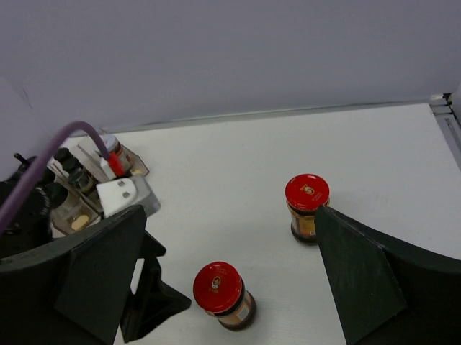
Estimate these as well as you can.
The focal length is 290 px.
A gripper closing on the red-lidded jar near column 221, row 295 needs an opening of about 6 centimetres.
